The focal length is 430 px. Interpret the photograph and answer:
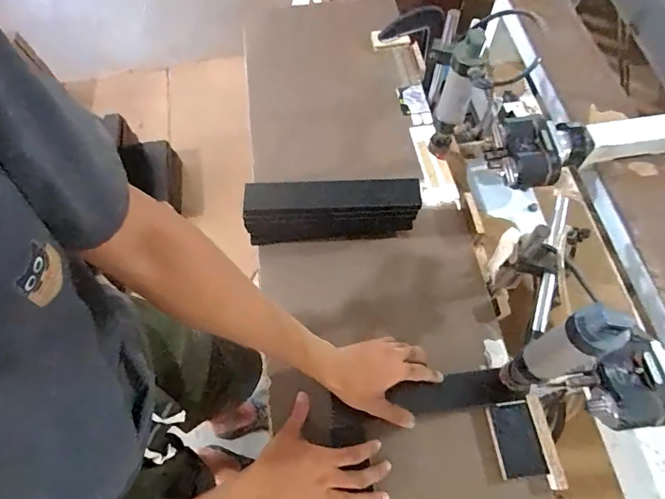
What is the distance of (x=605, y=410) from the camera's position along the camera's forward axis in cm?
61.7

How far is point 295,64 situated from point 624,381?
0.88 metres

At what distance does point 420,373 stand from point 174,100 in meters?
2.05

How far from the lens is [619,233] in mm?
820

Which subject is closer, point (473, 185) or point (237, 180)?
point (473, 185)

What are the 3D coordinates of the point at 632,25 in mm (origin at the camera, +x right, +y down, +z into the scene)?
(1011, -756, 1486)

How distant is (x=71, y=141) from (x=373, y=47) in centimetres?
81.9

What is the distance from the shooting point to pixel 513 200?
87.6 centimetres

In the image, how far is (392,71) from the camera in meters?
0.96

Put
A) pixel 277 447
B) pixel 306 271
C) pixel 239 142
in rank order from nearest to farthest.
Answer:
pixel 277 447 < pixel 306 271 < pixel 239 142

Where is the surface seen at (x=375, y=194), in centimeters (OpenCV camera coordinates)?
(6.7, -8.6, 67.9)

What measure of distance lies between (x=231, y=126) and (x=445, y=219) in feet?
5.44

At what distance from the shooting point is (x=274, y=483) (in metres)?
0.54

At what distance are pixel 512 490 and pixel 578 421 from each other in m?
0.87

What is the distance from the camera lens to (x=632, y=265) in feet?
2.63

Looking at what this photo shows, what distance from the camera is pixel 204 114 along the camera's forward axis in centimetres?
218.8

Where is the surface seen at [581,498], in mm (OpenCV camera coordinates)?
(758, 761, 1307)

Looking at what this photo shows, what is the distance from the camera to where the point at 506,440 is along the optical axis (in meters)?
0.61

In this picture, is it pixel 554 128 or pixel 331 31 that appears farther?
pixel 331 31

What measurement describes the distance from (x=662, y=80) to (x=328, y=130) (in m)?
1.27

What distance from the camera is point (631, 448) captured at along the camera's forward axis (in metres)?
0.89

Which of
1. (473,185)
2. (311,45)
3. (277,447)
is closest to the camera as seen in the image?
(277,447)

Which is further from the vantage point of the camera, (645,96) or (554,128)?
(645,96)
